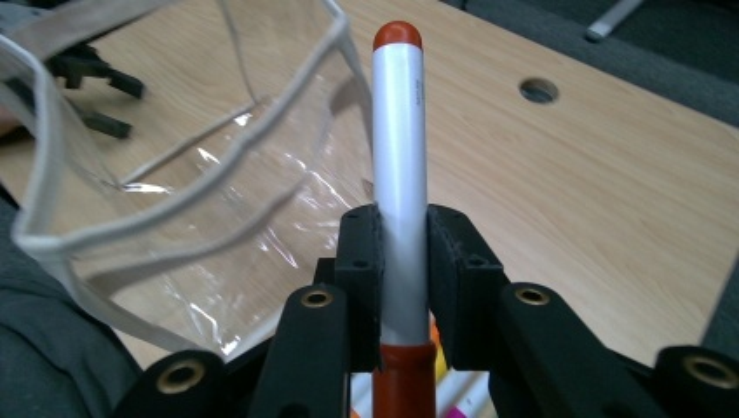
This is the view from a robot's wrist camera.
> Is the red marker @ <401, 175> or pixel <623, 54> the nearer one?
red marker @ <401, 175>
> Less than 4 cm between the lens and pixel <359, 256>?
No.
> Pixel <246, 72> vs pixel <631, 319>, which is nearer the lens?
pixel <631, 319>
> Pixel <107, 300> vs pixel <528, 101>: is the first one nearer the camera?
Yes.
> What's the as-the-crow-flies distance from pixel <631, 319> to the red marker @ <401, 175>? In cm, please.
32.5
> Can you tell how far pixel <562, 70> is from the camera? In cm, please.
49.8
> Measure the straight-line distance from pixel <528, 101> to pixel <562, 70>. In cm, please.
8.1
